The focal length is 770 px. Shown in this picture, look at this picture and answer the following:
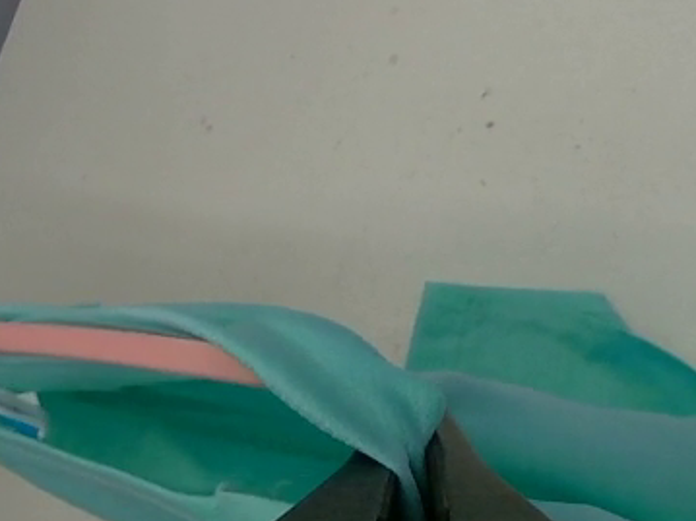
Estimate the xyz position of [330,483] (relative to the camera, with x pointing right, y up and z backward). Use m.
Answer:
(-0.002, -0.029, -0.100)

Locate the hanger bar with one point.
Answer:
[20,351]

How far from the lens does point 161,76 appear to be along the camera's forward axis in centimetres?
75.2

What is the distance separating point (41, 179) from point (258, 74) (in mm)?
251

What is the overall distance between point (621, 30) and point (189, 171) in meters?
0.385

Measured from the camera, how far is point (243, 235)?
0.658m

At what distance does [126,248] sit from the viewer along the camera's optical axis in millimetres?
710

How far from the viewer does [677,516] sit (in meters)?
0.350

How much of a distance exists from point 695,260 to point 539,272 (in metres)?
0.105

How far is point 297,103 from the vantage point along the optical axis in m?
0.673

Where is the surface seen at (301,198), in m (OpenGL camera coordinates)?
(-0.037, 0.051, -0.643)

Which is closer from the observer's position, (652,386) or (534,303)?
(652,386)

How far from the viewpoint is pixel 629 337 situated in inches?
19.27

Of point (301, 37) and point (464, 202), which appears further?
point (301, 37)

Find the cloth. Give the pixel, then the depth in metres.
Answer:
[349, 388], 0.129 metres

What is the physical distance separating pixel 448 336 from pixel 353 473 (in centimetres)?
45.1

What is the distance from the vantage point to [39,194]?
0.779 metres

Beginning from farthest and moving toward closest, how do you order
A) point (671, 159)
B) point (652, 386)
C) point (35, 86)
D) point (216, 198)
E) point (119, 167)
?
point (35, 86) → point (119, 167) → point (216, 198) → point (671, 159) → point (652, 386)

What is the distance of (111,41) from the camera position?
0.797 metres
